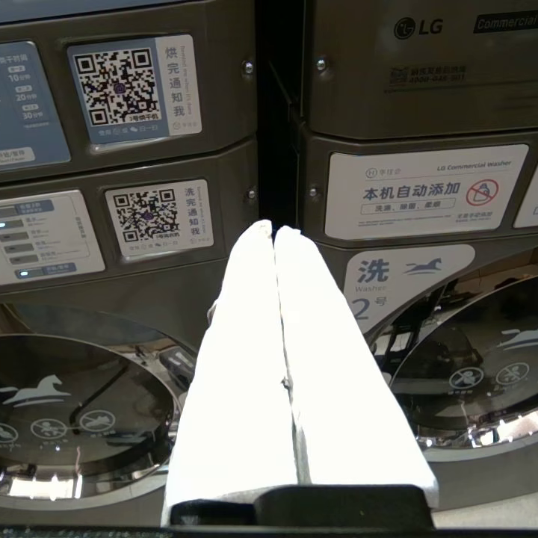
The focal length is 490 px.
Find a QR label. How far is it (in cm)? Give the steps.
Position in the image: (159, 211)
Edges: (113, 224), (209, 212)
Apparent size = √((209 - 113)² + (224 - 212)²) = 97 px
Actual size ≈ 10.0 cm
Distance from the camera = focal length × actual size / apparent size = 490 × 10.0 / 97 = 50.5 cm
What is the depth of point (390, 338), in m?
0.689
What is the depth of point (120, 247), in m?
0.529
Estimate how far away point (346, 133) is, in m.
0.469
